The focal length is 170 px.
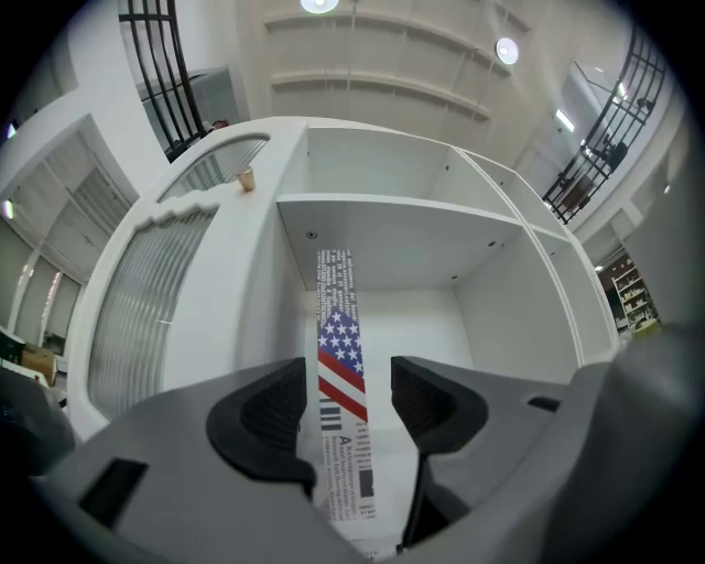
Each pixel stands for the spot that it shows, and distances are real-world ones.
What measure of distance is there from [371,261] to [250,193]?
0.678ft

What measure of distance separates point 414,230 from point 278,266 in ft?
0.616

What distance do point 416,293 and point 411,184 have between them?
0.340 metres

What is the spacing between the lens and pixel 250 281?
11.6 centimetres

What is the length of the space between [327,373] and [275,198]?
0.595 ft

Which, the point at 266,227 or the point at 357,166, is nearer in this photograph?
the point at 266,227

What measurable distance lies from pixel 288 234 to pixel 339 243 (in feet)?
0.245

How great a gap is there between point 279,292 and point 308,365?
0.201m

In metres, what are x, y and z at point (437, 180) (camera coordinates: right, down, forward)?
(0.266, -0.311, 0.436)

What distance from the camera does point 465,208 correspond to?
19.4 cm

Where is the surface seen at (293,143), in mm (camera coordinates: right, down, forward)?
(-99, -229, 223)

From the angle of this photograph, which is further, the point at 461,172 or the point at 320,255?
the point at 461,172

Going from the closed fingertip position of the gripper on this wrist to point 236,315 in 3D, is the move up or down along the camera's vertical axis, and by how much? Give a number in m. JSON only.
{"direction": "up", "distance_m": 0.030}

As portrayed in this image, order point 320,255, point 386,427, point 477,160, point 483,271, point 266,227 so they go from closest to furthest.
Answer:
1. point 266,227
2. point 320,255
3. point 386,427
4. point 483,271
5. point 477,160

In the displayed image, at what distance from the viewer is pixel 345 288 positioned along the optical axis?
0.155 metres

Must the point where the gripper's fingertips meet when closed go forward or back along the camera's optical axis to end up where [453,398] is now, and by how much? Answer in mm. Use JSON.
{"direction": "back", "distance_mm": 66}

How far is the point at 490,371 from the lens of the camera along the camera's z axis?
0.266 metres

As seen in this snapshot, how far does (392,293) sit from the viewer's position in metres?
0.394

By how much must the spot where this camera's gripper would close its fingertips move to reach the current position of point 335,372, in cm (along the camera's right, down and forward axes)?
(-2.1, 1.9, 0.9)

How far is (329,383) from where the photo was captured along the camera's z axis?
0.114 metres

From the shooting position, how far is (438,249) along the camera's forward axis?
10.39 inches

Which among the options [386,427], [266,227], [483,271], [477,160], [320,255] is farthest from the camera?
[477,160]

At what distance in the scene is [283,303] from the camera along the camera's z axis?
0.200 meters

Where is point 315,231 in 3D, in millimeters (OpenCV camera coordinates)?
(-49, -64, 214)

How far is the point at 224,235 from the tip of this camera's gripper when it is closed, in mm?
154

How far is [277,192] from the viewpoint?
16.4 centimetres

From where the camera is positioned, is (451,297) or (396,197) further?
(451,297)
